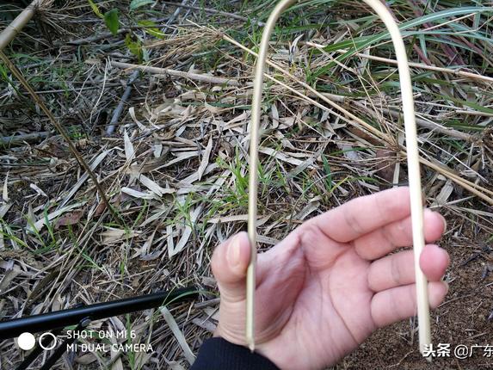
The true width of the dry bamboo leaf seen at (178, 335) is 1 cm.
